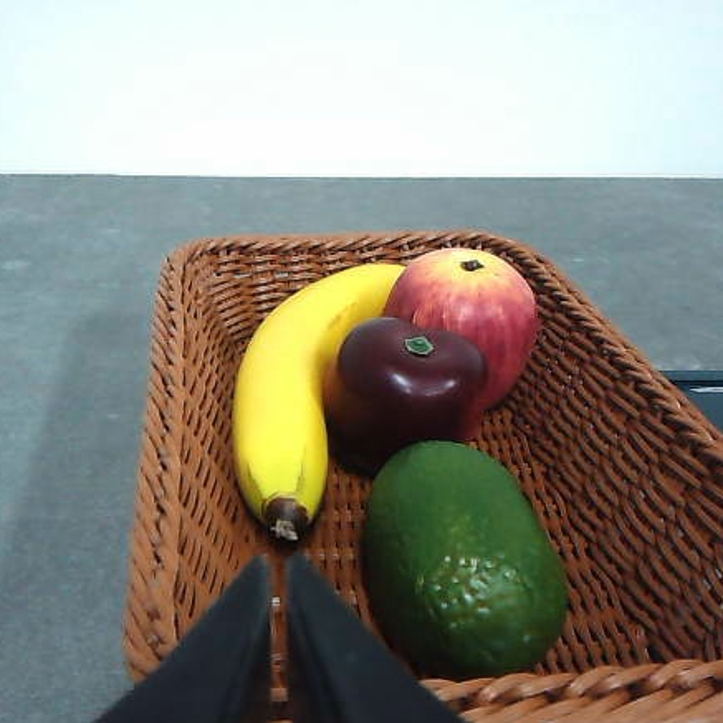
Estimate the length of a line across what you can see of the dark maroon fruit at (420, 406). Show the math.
Actual size ≈ 6.0 cm
Edges: (326, 380), (478, 422)
Size in the image = √((478 − 326)² + (422 − 380)²) = 158 px
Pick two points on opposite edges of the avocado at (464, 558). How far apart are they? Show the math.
Actual size ≈ 5.7 cm
Edges: (365, 568), (554, 550)
Size in the image = √((554 − 365)² + (568 − 550)²) = 190 px
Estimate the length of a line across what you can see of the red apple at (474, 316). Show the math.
Actual size ≈ 6.9 cm
Edges: (418, 257), (523, 369)
Size in the image = √((523 − 418)² + (369 − 257)²) = 154 px
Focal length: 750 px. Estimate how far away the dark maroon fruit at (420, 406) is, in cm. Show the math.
Depth = focal length × actual size ÷ size in the image = 750 × 6.0 ÷ 158 = 28.5 cm
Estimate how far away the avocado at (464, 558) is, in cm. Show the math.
Depth = focal length × actual size ÷ size in the image = 750 × 5.7 ÷ 190 = 22.5 cm
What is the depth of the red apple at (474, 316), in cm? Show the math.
Depth = focal length × actual size ÷ size in the image = 750 × 6.9 ÷ 154 = 33.6 cm
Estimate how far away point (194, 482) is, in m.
0.250
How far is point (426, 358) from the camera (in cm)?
28.1
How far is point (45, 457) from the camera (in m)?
0.338
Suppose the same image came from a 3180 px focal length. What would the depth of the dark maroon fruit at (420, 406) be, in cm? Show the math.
Depth = focal length × actual size ÷ size in the image = 3180 × 6.0 ÷ 158 = 120.8 cm
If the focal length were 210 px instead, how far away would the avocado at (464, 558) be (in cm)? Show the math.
Depth = focal length × actual size ÷ size in the image = 210 × 5.7 ÷ 190 = 6.3 cm
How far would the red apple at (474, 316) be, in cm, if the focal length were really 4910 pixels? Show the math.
Depth = focal length × actual size ÷ size in the image = 4910 × 6.9 ÷ 154 = 220.0 cm
